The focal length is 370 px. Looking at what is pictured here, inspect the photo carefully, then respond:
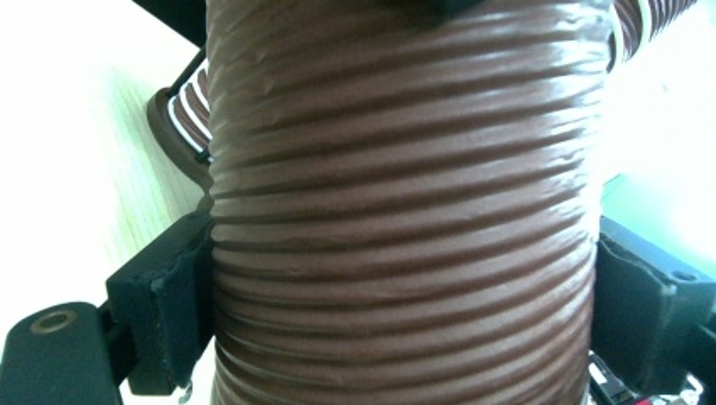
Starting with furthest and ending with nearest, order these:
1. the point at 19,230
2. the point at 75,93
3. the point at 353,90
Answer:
the point at 75,93
the point at 19,230
the point at 353,90

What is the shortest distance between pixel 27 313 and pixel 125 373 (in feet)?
0.342

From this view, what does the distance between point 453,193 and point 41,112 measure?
0.229m

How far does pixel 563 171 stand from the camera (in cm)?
5.8

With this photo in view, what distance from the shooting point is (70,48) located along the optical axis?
240mm

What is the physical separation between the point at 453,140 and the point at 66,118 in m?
0.232

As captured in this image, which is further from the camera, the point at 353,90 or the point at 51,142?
the point at 51,142

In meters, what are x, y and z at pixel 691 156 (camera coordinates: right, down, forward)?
(2.665, -0.367, 2.904)

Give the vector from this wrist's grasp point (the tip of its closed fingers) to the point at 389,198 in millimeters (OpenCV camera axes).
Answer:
(-4, -7, -60)

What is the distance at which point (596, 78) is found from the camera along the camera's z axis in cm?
6.1

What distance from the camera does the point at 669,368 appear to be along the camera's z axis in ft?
0.209

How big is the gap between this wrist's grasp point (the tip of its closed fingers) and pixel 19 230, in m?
0.146

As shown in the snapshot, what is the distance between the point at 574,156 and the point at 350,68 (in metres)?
0.039

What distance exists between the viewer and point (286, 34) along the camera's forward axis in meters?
0.054

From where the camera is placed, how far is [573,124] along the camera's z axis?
0.058 metres

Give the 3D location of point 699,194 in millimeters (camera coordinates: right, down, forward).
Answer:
(2725, -57, 2897)

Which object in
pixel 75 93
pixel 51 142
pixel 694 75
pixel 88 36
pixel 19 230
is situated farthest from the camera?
pixel 694 75

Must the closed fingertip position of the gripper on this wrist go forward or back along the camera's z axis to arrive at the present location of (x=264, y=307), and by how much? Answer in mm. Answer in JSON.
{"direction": "back", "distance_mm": 51}

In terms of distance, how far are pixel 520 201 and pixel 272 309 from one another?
1.69 inches

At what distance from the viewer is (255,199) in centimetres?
6.1

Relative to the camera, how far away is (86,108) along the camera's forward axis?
0.219m

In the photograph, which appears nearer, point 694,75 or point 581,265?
point 581,265

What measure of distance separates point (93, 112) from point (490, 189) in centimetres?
25.2

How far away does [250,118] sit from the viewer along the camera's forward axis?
2.39 inches

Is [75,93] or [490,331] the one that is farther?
[75,93]

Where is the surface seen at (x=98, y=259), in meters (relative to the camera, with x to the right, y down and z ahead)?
(-0.117, 0.026, 0.165)

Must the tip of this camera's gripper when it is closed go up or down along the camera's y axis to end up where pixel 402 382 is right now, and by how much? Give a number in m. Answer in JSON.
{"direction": "down", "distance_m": 0.021}
